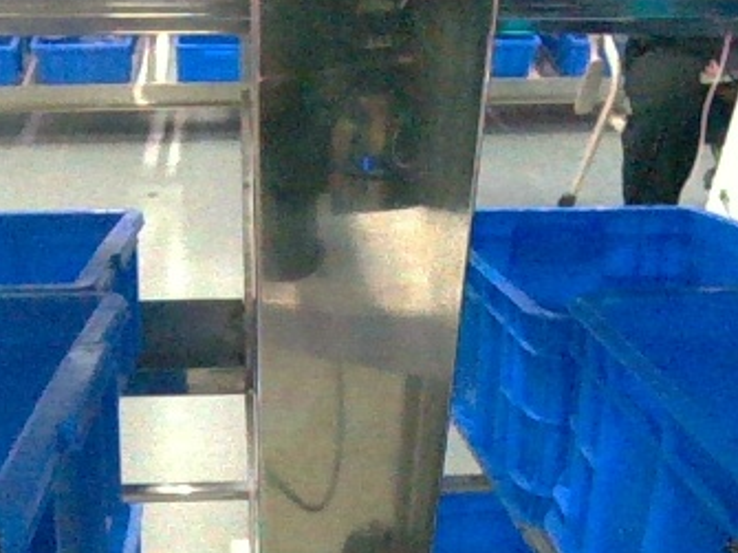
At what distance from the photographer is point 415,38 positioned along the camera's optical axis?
14.2 cm

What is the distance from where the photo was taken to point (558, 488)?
0.603m

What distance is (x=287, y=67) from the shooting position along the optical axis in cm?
14.0

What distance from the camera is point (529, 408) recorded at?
0.627 m

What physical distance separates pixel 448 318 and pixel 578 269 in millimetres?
915

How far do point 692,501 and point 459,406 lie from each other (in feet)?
1.295

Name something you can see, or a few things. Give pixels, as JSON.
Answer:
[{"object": "steel post", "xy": [346, 353]}]

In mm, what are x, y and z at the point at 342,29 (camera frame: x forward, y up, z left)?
(139, 38, 4)

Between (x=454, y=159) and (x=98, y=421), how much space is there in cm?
42.5

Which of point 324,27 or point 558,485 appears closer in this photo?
point 324,27

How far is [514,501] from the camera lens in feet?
2.163

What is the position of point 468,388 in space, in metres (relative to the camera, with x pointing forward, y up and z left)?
(0.787, -0.100, -0.086)

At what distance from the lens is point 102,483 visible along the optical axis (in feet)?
1.750

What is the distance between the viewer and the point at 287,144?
0.146m

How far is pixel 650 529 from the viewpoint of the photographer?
460 mm

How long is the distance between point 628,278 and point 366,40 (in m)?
0.970
